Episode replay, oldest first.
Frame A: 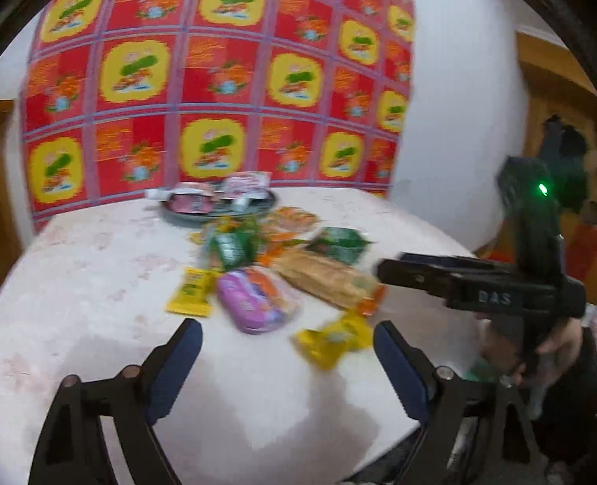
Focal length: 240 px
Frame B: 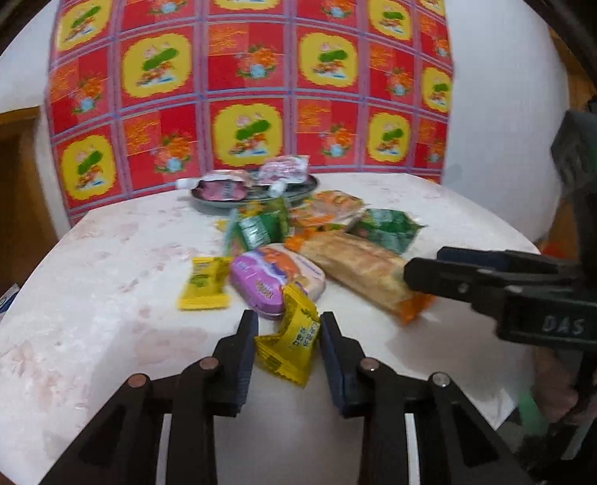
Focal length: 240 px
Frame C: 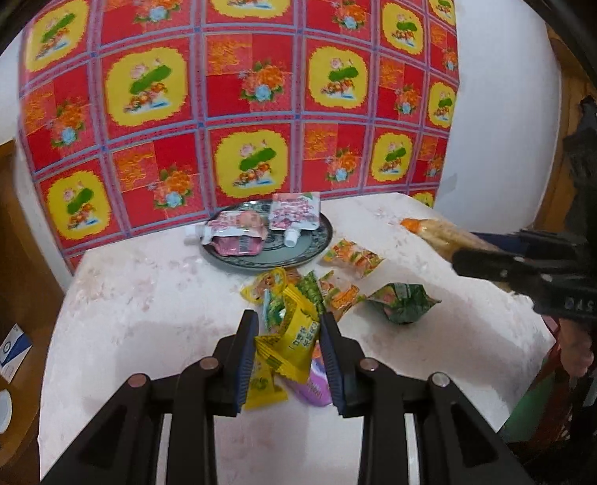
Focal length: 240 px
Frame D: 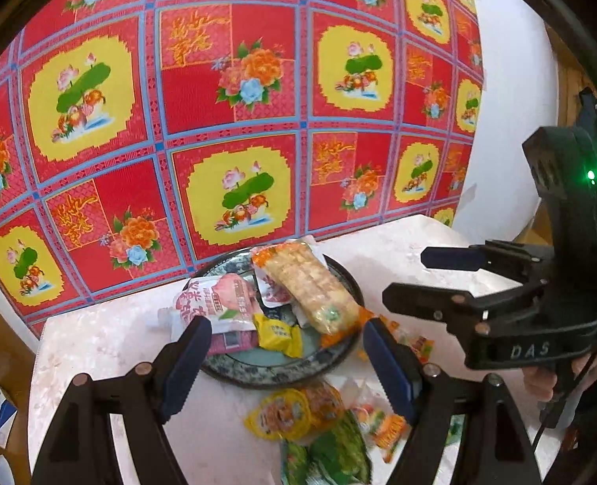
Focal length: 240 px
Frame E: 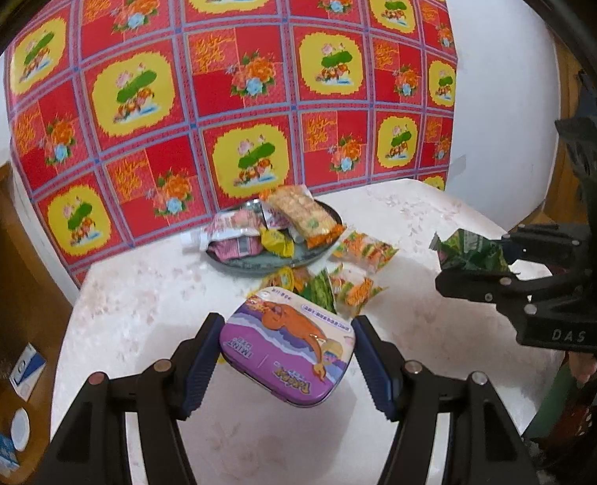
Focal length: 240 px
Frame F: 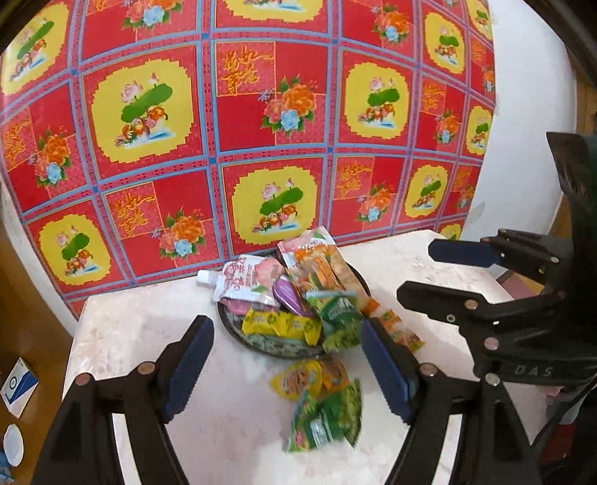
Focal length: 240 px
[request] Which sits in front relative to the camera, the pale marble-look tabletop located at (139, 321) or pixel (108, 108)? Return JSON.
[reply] {"estimate": "pixel (108, 108)"}
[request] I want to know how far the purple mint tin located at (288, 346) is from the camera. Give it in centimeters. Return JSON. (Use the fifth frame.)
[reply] {"estimate_cm": 9.7}
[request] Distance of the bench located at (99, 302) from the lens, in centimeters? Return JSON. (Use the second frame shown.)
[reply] {"estimate_cm": 13.0}
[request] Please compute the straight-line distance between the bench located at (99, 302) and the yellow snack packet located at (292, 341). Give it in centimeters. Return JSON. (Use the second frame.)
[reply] {"estimate_cm": 14.8}
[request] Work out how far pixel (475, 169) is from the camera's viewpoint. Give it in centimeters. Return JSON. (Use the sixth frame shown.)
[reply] {"estimate_cm": 42.5}
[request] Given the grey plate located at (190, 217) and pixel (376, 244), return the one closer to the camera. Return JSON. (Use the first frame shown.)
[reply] {"estimate": "grey plate located at (190, 217)"}
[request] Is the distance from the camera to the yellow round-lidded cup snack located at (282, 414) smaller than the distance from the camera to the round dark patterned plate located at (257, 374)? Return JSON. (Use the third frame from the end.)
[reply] {"estimate": true}
